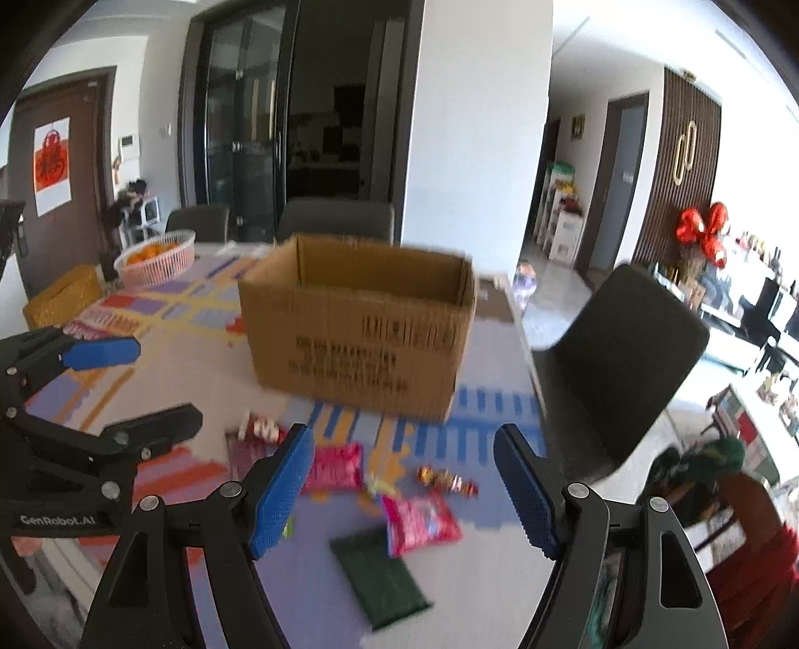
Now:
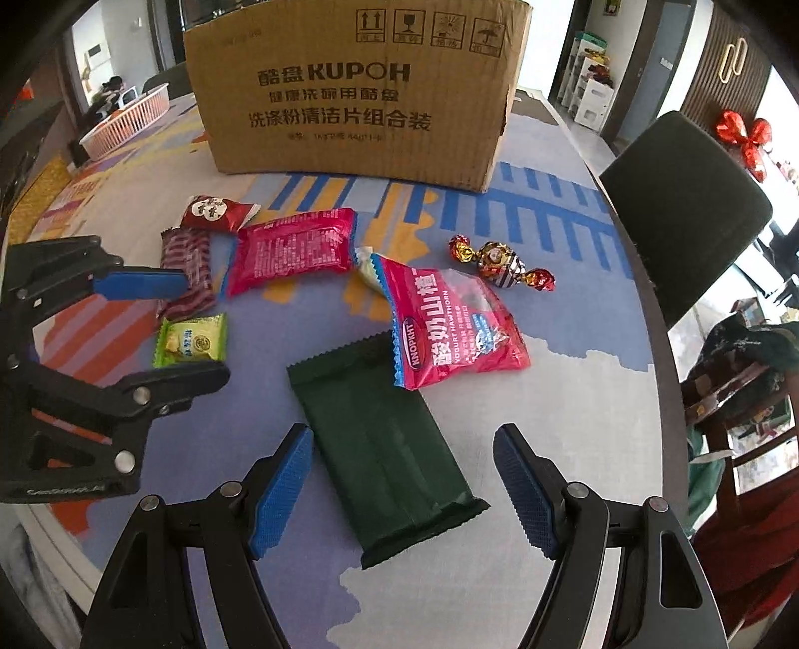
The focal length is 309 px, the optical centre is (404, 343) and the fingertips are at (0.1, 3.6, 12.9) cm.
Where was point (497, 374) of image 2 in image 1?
[442, 545]
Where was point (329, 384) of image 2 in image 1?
[353, 551]
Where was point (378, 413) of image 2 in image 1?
[380, 566]
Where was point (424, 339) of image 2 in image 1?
[401, 534]
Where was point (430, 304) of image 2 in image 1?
[404, 516]
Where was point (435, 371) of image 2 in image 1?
[407, 548]
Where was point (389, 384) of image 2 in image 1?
[385, 552]
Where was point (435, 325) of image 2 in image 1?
[406, 525]
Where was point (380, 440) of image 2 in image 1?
[382, 578]
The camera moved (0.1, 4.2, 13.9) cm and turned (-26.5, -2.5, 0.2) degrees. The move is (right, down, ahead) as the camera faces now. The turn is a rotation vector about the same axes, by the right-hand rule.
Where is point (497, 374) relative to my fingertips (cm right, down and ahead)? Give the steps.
Match in image 1: (442, 545)
Lens distortion: too large to triangulate
Depth by eye ≈ 14.3 cm
Right of the camera ≈ 4.5 cm
Down from the camera ≈ 1.5 cm
From the fingertips = (right, down, depth) - fingertips = (4.5, 1.5, 14.3) - (0.1, 3.6, 12.9) = (4.4, -2.1, 1.4) cm
Would closing now pinch that exact spot? no
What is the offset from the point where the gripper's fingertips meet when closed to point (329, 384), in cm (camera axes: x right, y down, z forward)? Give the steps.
Match in image 1: (353, 551)
Lens distortion: too large to triangulate
Depth by eye ≈ 12.8 cm
Right of the camera = (x - centre x) × depth / focal length = (329 - 404) × 12.8 / 309 = -3.1 cm
Down from the camera = (y - centre y) × depth / focal length = (384 - 343) × 12.8 / 309 = 1.7 cm
From the fingertips = (right, down, depth) - fingertips = (-3.1, 1.7, 12.8) - (0.1, 3.6, 12.9) = (-3.2, -1.9, -0.1) cm
Would closing now pinch that exact spot? no
